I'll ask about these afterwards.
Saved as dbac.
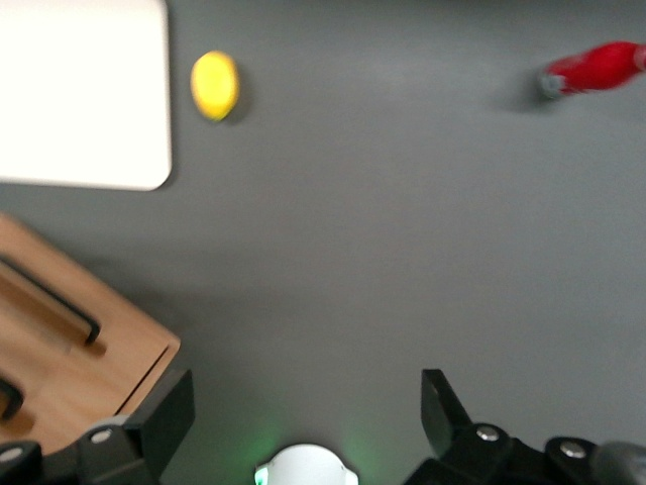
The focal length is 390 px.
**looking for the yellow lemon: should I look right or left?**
Left

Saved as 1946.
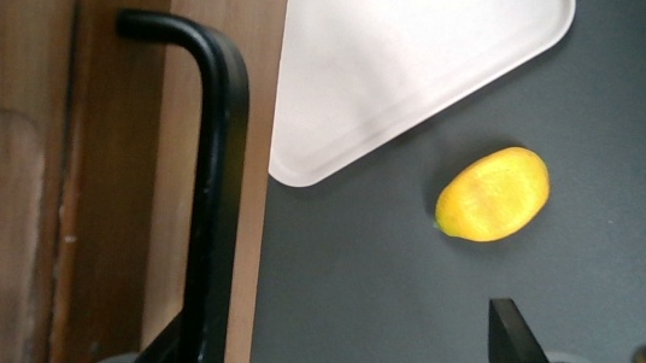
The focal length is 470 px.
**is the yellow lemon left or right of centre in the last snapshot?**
Right

